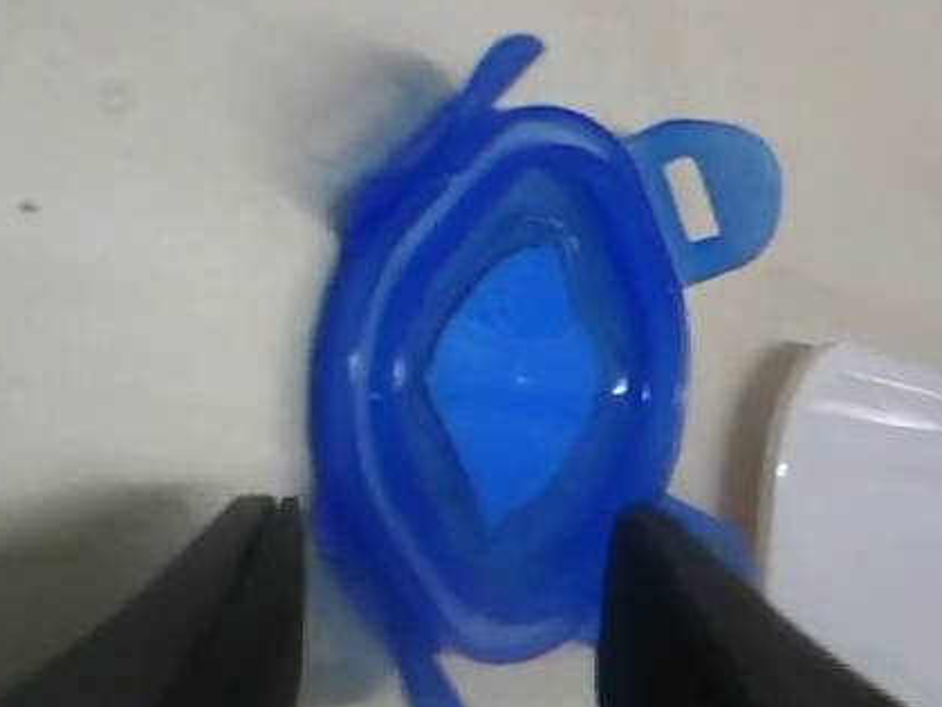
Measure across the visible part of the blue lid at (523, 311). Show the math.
True span ≈ 8.5 cm
Edge pixels: (386, 638), (601, 127)
Span in the image = √((601 − 386)² + (638 − 127)²) = 554 px
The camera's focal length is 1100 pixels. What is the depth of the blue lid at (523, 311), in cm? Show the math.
Distance = focal length × true span ÷ span in the image = 1100 × 8.5 ÷ 554 = 16.9 cm
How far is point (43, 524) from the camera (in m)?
0.12
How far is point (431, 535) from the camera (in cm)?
15.8
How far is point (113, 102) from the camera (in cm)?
12.4
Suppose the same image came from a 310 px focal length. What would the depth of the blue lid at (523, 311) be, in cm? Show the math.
Distance = focal length × true span ÷ span in the image = 310 × 8.5 ÷ 554 = 4.8 cm
